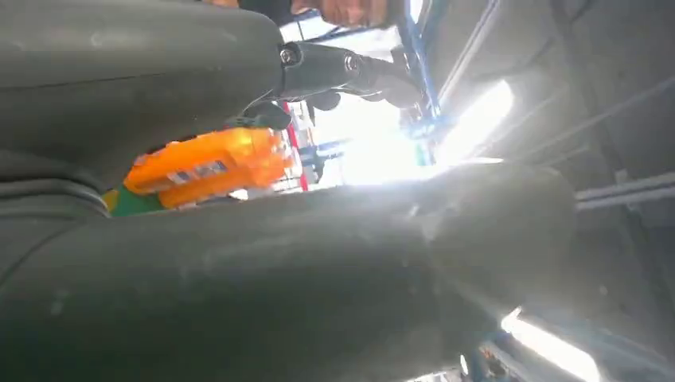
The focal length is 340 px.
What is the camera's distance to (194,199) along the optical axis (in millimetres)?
577

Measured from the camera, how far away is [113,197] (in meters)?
0.487

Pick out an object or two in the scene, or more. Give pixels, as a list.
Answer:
- orange bottle [208,162]
